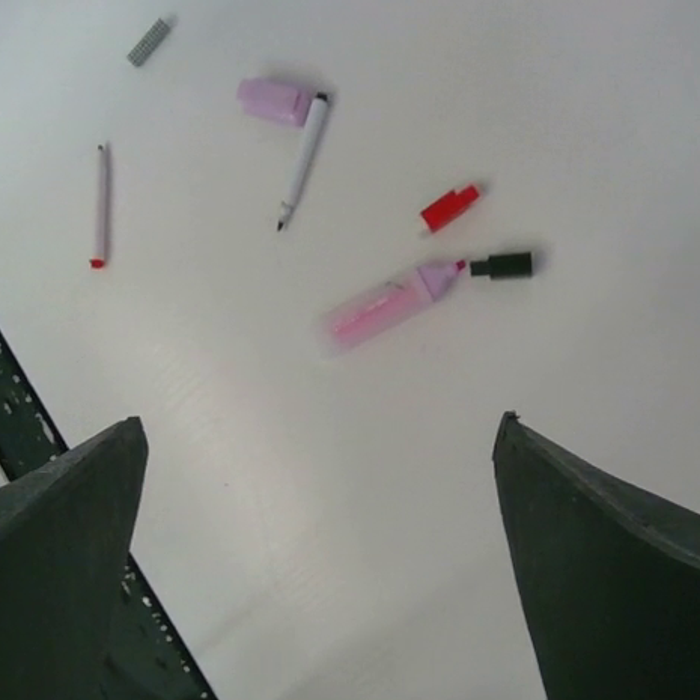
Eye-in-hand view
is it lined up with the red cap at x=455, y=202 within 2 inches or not No
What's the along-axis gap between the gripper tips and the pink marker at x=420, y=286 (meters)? About 0.183 meters
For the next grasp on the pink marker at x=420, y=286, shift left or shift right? Right
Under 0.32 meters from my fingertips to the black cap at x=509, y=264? Yes
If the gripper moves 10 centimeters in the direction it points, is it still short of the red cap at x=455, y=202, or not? Yes
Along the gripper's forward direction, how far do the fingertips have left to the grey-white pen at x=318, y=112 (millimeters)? About 288 millimeters
